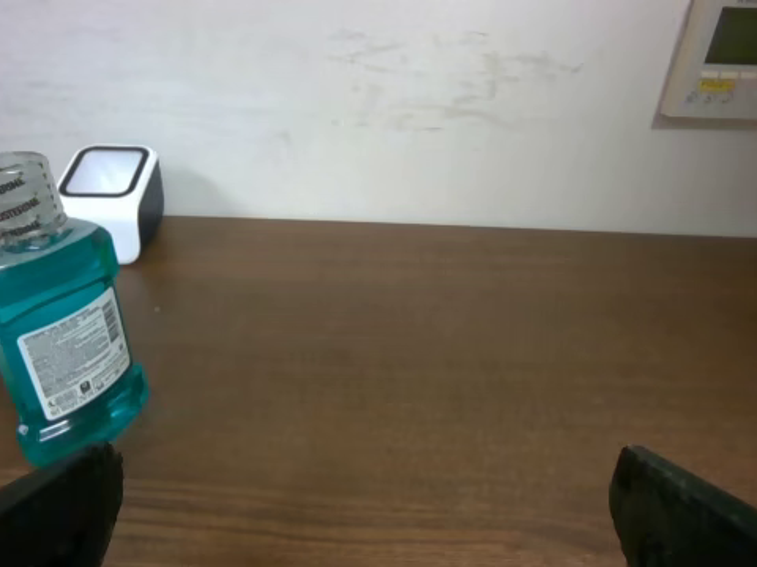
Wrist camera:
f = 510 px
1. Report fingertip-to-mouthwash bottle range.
8.8 in
